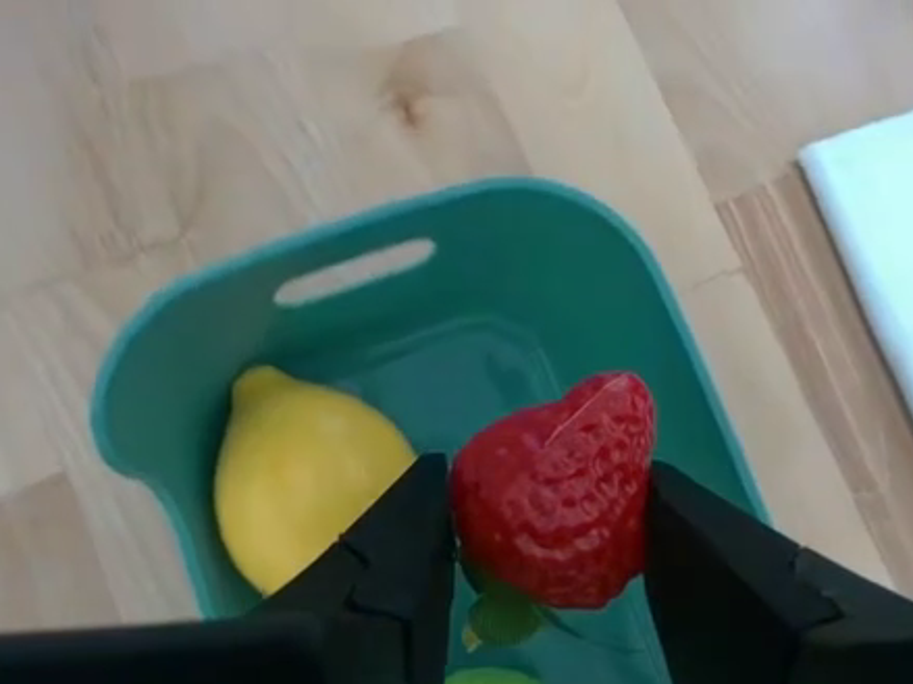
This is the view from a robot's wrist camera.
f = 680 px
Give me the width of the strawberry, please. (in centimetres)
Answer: 2.8 centimeters
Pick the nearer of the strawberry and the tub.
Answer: the strawberry
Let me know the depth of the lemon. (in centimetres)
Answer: 12.9 centimeters
